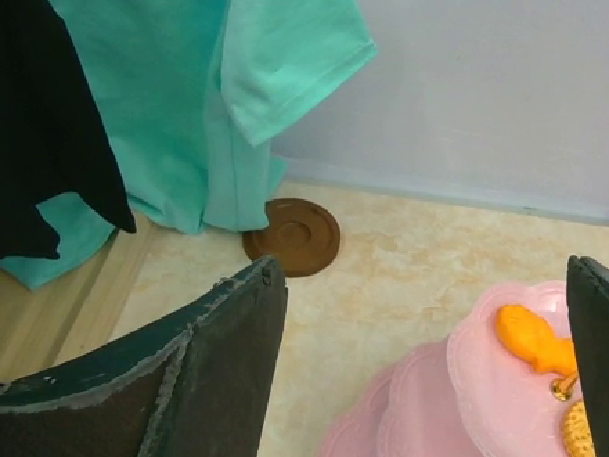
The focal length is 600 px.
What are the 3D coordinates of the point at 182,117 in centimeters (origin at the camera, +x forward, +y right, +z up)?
(59.4, -11.3, 10.6)

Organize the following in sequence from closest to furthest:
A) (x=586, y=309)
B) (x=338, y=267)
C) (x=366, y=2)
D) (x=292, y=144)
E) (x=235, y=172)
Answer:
(x=586, y=309) < (x=235, y=172) < (x=366, y=2) < (x=338, y=267) < (x=292, y=144)

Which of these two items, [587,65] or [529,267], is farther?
[529,267]

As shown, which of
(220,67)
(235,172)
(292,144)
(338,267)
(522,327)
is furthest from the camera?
(292,144)

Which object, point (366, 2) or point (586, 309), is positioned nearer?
point (586, 309)

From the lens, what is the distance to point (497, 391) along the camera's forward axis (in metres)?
0.353

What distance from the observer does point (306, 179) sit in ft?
2.533

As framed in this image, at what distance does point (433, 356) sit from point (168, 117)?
336 mm

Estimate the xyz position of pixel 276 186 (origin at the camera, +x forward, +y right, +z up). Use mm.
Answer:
(739, -31, 51)

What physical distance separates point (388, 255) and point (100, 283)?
0.972ft

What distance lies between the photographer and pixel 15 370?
1.873 feet

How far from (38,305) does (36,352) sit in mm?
51

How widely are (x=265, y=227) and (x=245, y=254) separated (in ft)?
0.122

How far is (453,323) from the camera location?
25.03 inches

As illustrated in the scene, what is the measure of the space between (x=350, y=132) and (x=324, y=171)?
0.206 feet

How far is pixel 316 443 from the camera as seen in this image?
543mm

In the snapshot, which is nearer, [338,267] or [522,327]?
[522,327]

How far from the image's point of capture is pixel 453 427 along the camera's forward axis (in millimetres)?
438

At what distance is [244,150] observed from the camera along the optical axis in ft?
1.802

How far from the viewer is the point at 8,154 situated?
468 millimetres

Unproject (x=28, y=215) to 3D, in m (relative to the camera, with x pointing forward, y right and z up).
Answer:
(0.511, -0.209, 0.011)

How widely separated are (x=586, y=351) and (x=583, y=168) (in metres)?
0.697

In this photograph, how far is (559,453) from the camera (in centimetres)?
33.1
